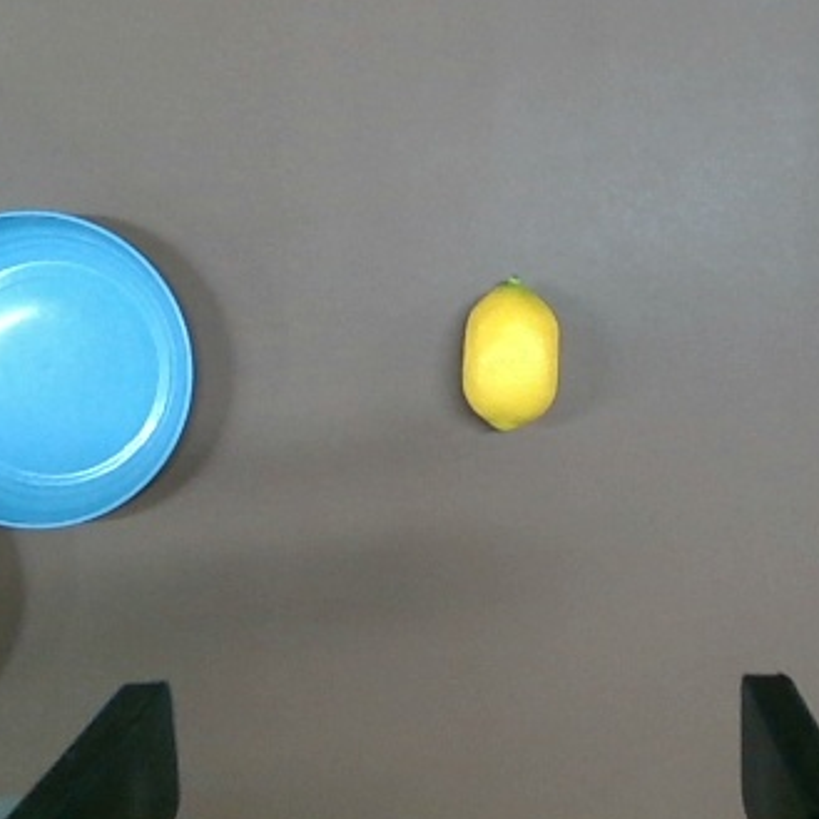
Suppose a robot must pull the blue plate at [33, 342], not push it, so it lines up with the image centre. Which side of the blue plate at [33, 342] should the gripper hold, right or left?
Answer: right
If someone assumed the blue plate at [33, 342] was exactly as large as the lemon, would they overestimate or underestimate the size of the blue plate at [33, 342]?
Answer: underestimate
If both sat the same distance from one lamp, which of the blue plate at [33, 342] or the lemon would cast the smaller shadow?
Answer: the lemon
